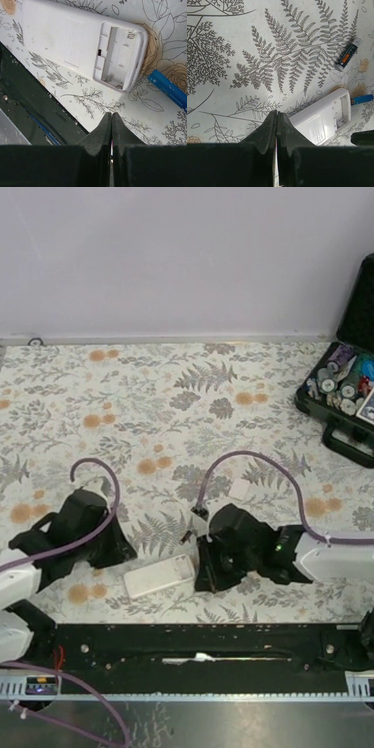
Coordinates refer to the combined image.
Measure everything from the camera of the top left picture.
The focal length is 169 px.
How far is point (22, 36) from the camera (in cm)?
20.7
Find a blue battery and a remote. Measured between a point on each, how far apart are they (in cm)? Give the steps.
Blue battery: pixel (173, 91), depth ≈ 12.3 cm
Remote: pixel (75, 42), depth ≈ 14.4 cm
Gap across the image ≈ 8.7 cm
Depth gap = 14.4 - 12.3 = 2.1 cm
Straight-line distance = √(gap across the image² + depth gap²) = √(8.7² + 2.1²) = 8.9 cm
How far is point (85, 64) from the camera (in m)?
0.146
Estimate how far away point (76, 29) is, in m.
0.139
